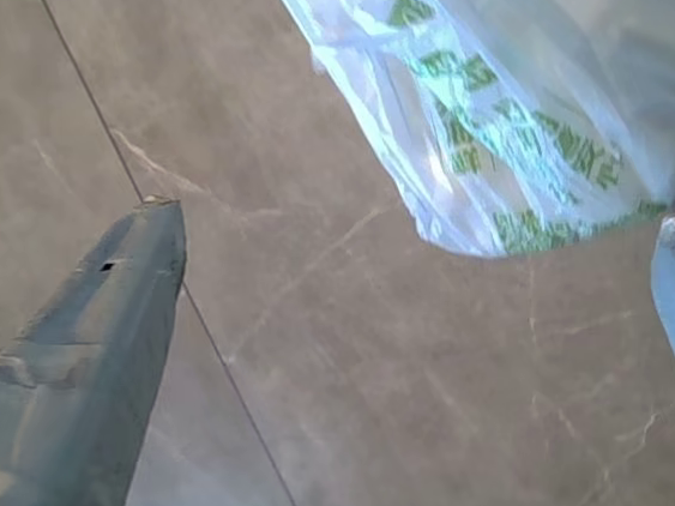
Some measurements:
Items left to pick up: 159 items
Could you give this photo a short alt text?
Gripper near plastic with green print
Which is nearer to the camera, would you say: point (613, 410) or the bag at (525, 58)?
bag at (525, 58)
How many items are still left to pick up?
There are 159 items left to pick up.
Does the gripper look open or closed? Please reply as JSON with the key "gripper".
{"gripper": "open"}
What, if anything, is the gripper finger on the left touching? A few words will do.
Nothing that I can see
